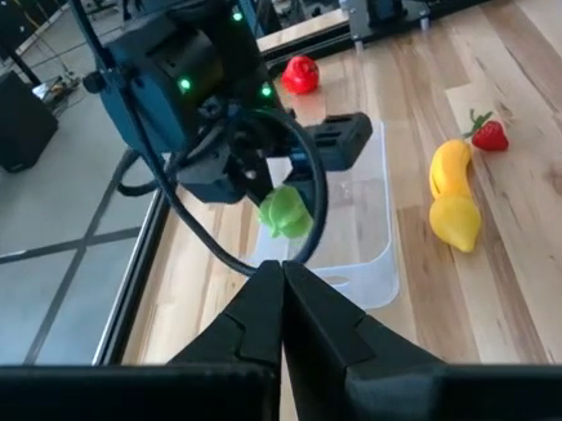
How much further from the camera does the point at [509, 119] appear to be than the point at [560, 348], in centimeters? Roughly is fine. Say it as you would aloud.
Eighteen centimetres
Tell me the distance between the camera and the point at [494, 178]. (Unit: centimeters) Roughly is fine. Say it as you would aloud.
Forty-five centimetres
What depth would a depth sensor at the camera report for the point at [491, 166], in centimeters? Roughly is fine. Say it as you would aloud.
Forty-six centimetres
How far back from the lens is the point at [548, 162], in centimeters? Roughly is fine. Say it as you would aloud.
Forty-three centimetres
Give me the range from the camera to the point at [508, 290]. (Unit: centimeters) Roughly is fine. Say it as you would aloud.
Thirty-six centimetres
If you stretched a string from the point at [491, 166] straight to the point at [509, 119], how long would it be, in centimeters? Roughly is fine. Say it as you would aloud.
Eight centimetres
